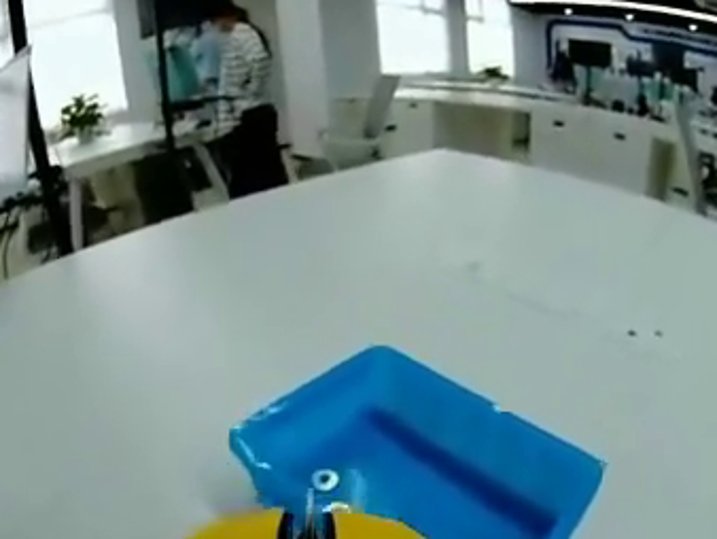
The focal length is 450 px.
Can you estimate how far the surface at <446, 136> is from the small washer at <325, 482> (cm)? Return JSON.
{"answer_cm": 319.2}
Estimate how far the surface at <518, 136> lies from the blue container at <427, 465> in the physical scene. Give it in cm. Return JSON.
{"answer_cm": 404.3}
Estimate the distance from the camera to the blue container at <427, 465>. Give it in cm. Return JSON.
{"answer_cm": 26.0}
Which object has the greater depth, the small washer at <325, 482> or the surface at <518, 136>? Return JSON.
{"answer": "surface at <518, 136>"}
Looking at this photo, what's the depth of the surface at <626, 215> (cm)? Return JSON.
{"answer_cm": 69.6}
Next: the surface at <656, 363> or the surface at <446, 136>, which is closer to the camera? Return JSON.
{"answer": "surface at <656, 363>"}
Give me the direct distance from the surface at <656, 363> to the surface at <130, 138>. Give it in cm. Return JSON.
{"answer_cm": 243.5}
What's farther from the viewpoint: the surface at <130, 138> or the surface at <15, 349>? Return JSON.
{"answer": "surface at <130, 138>"}
